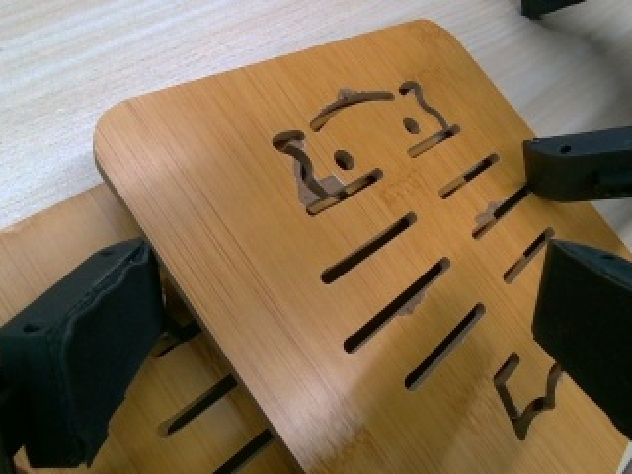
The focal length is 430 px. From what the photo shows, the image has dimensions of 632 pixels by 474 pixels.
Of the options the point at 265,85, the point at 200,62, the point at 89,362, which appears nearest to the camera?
the point at 89,362

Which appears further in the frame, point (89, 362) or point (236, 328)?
point (236, 328)

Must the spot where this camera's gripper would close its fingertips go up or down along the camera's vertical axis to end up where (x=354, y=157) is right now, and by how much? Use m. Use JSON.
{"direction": "up", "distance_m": 0.028}

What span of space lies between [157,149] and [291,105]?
0.038 metres

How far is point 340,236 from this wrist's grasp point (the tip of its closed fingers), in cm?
1.1

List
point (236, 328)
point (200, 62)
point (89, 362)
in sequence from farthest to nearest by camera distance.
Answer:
point (200, 62) → point (236, 328) → point (89, 362)

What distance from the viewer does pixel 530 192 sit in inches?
5.40

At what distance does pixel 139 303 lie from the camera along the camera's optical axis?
0.074 m

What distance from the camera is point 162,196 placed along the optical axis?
9.0cm

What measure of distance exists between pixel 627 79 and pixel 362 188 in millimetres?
176

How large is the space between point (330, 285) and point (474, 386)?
0.142ft

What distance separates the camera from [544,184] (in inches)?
5.15

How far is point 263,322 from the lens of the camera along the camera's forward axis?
8.8 cm

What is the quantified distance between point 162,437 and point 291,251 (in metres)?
0.046

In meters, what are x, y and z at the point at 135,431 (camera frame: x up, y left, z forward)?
(-0.037, 0.034, 0.080)

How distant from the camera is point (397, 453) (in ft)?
0.292

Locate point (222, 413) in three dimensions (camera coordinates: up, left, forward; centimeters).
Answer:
(-3.9, 2.1, 9.3)

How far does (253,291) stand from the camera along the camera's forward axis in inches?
3.54

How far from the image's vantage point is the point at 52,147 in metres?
0.115

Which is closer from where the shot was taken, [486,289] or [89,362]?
[89,362]

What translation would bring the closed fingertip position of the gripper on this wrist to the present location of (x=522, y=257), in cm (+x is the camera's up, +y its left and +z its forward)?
(0.0, -5.2, 1.3)

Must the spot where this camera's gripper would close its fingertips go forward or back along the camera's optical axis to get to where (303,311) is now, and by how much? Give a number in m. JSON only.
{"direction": "back", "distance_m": 0.020}

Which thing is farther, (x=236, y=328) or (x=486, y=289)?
(x=486, y=289)

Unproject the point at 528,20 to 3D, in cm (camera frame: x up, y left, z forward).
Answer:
(10.1, -9.9, 19.9)

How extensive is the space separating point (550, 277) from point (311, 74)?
0.080 meters

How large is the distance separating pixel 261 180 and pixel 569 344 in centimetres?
7.2

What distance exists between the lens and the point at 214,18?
146mm
